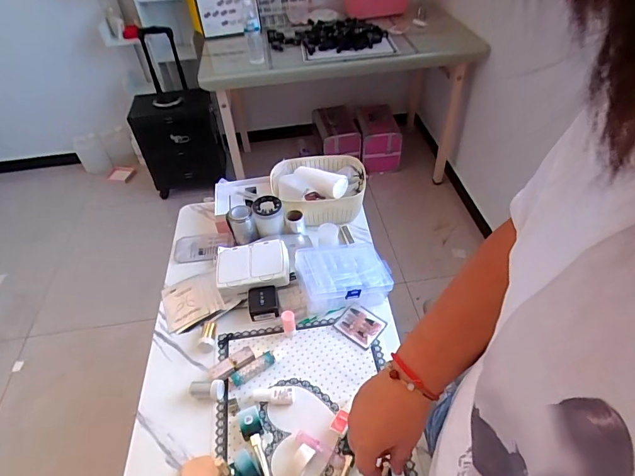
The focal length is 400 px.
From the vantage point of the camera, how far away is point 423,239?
188.8cm

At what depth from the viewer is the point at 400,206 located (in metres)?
2.02

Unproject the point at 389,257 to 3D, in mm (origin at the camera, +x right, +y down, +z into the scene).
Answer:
(329, 90, 1832)

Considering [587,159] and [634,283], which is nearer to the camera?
[634,283]

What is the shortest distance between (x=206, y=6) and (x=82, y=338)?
1.60 m

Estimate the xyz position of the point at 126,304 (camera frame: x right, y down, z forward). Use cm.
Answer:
(-82.1, 28.5, 172.7)

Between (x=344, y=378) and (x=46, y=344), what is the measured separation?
1.49 metres

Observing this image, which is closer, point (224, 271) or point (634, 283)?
point (634, 283)

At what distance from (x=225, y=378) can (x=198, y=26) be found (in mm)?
1978

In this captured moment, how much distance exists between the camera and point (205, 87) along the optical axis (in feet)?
5.38

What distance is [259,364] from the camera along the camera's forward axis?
2.220 feet

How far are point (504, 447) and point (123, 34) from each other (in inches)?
93.61

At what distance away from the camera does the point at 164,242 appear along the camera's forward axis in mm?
1970

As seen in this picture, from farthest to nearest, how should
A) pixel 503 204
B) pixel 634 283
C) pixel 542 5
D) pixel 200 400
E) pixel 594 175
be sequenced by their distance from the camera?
pixel 503 204 > pixel 542 5 > pixel 200 400 > pixel 594 175 > pixel 634 283

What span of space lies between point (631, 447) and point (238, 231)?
2.466ft

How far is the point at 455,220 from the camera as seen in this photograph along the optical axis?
193.2cm

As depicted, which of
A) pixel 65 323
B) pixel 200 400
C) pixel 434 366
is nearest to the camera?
pixel 434 366

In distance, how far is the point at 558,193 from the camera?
304 millimetres

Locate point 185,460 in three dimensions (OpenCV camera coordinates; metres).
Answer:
(-0.195, 0.330, 0.596)

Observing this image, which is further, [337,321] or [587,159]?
[337,321]

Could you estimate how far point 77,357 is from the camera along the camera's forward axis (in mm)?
1634

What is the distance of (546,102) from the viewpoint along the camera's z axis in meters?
1.72

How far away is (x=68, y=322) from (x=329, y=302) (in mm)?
1423
